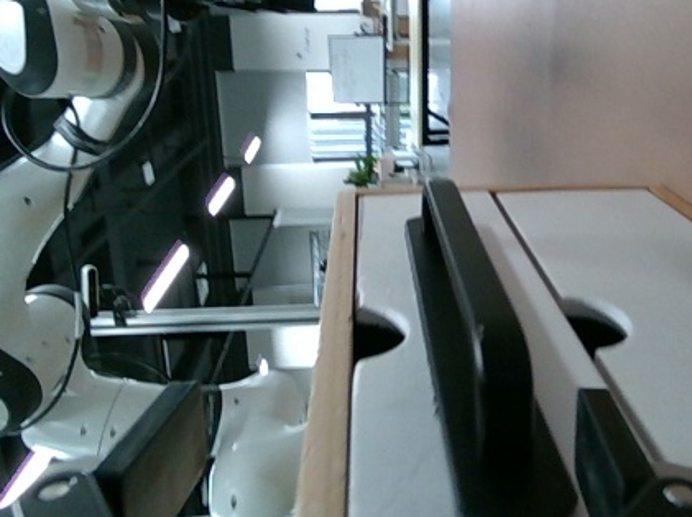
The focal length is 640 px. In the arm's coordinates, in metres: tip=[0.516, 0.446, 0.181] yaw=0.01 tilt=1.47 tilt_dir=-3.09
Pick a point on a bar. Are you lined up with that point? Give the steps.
Bar: pixel (475, 363)
Spot straight below the gripper: right of the image
Error right in the image ~ 0.006 m (measured in the arm's xy plane; from this camera angle, the point appears left of the landing spot)
Error up in the image ~ 0.011 m
Image right, in the arm's axes = (cos(yaw), sin(yaw)) = (cos(0.01), sin(0.01)) = (1.000, 0.010)
Image up, in the arm's axes = (-sin(yaw), cos(yaw)) = (-0.010, 1.000)
Move = error right * image right + error up * image up = 0.006 * (1.000, 0.010) + 0.011 * (-0.010, 1.000) = (0.006, 0.011) m
Goal = tip + move = (0.516, 0.446) + (0.006, 0.011) = (0.522, 0.457) m
Length of the move = sqrt(0.006**2 + 0.011**2) = 0.013 m
Lined up (within 0.02 m)? 0.013 < 0.02, so yes
